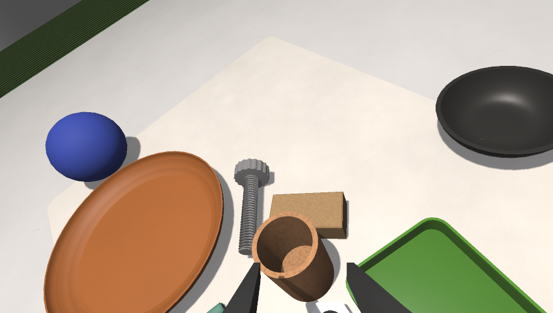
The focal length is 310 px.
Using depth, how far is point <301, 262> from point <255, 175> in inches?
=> 3.1
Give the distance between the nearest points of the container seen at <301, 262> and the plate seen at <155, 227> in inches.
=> 1.8
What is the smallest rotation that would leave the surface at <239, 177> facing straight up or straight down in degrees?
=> 90
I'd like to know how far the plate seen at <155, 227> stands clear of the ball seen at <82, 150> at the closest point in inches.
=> 0.3
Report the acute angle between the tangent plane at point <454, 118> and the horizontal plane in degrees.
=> 41
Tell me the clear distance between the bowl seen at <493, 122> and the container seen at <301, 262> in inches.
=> 4.4
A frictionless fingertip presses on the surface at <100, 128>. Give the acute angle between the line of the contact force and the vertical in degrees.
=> 62
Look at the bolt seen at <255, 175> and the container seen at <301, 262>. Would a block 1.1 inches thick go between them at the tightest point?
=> no
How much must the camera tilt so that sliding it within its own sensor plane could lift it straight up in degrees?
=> 47
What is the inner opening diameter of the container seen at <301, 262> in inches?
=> 1.3
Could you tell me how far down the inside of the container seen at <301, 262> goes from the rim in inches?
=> 1.7
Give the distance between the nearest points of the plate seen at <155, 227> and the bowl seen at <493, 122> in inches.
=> 6.6
